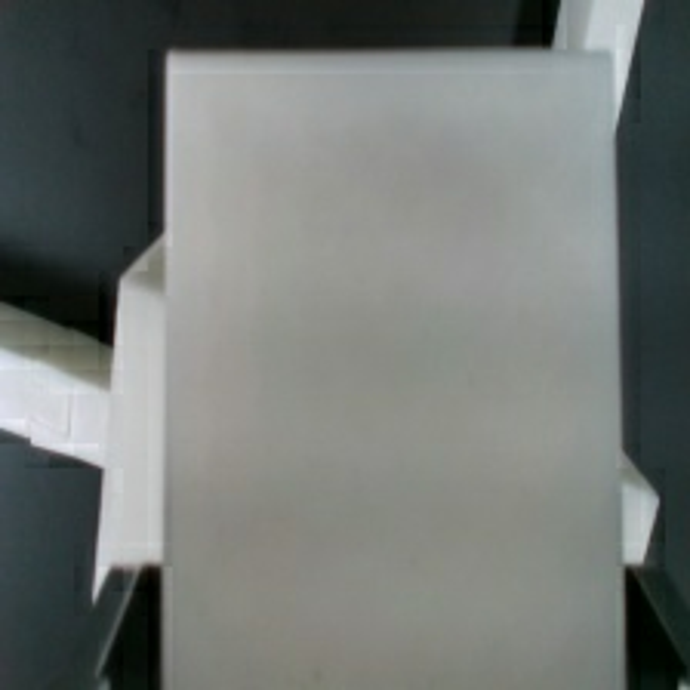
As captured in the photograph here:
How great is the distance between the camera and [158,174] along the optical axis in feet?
0.731

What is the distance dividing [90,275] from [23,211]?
33mm

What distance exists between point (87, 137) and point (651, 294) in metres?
0.272

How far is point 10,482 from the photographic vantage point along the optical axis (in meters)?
0.239

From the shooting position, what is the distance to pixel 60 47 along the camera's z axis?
0.212 m

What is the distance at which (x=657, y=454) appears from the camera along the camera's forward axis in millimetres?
258

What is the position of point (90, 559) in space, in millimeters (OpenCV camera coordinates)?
(-131, 63, 248)

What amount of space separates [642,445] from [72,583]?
0.978 feet

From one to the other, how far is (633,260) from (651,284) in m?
0.013

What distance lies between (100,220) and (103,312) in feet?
0.081

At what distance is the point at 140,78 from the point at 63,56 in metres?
0.033

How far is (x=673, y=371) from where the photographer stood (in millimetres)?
252

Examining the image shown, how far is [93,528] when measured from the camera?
24.6 centimetres

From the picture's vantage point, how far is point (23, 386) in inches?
8.00

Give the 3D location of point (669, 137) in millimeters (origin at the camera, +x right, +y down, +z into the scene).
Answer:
(154, -55, 234)

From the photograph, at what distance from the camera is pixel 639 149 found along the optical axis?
0.768 feet

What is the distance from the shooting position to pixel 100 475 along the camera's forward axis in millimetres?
241

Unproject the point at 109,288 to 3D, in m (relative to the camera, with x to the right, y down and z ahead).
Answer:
(-0.113, -0.014, 0.229)
